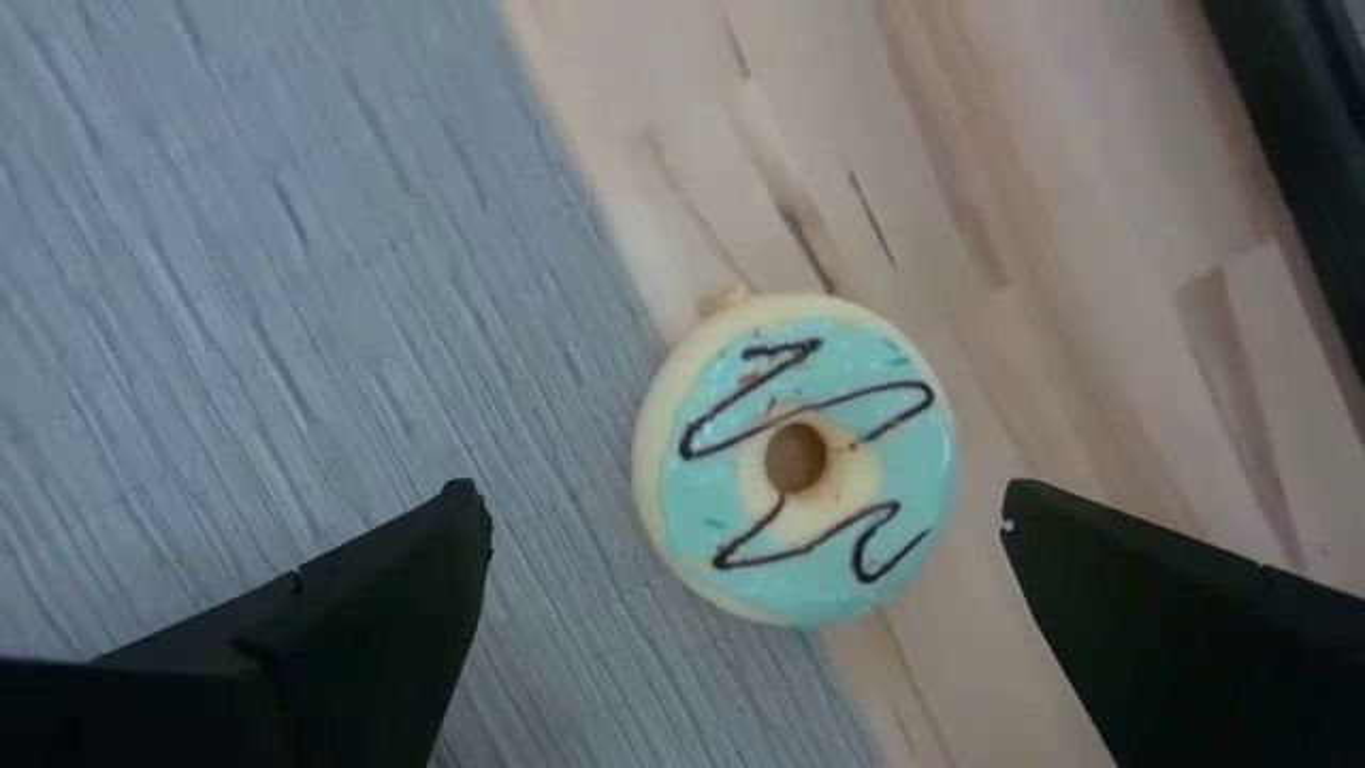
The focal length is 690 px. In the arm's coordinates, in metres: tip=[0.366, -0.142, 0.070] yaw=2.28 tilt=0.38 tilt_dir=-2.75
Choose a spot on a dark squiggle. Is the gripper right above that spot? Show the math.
Dark squiggle: at (779, 506)
Going straight down, the gripper lands at: (703, 469)
Gap right in the picture ≈ 0.019 m
Gap up in the picture ≈ -0.010 m
Picture right, in the arm's axes = (cos(yaw), sin(yaw)) = (cos(2.28), sin(2.28)) = (-0.651, 0.759)
Picture up, in the arm's axes = (-sin(yaw), cos(yaw)) = (-0.759, -0.651)
Move = gap right × picture right + gap up × picture up = 0.019 × (-0.651, 0.759) + (-0.010) × (-0.759, -0.651) = (-0.005, 0.021) m
New position = tip + move = (0.366, -0.142) + (-0.005, 0.021) = (0.361, -0.121) m
Length of the move = √((-0.005)² + 0.021²) = 0.022 m
Lined up (within 0.02 m)? 0.022 ≥ 0.02, so no
